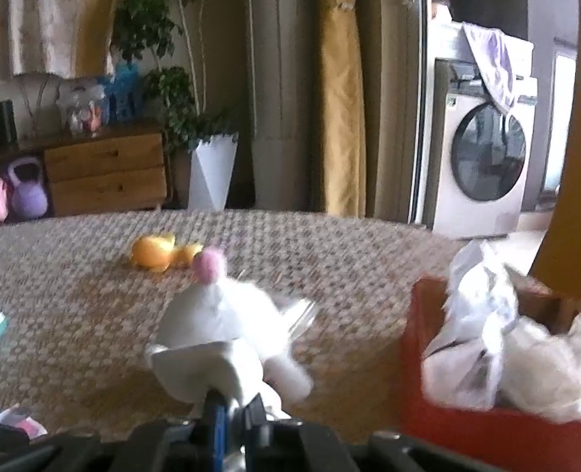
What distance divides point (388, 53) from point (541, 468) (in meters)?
1.579

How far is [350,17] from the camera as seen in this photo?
1546 mm

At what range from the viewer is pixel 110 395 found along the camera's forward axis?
1.087 ft

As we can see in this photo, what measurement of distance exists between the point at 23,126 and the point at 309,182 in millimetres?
1359

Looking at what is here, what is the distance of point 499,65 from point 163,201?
1.597 metres

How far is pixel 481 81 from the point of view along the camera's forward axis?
170.6 centimetres

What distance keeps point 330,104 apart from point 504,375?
1.480 meters

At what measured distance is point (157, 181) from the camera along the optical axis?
1788mm

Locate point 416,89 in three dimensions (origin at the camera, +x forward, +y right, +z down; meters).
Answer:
(1.562, 0.477, -0.559)

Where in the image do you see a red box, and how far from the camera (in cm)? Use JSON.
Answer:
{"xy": [507, 428], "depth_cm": 24.0}

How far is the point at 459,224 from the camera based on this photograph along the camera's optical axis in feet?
6.379

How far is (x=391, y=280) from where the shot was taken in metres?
0.536

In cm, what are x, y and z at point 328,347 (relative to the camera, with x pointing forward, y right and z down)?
(40.6, 3.7, 10.4)

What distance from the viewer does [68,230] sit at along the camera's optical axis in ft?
2.231

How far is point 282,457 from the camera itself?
0.095 metres

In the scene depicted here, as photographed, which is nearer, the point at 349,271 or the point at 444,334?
the point at 444,334

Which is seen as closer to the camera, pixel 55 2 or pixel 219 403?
pixel 219 403

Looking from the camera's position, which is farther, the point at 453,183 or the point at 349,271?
the point at 453,183
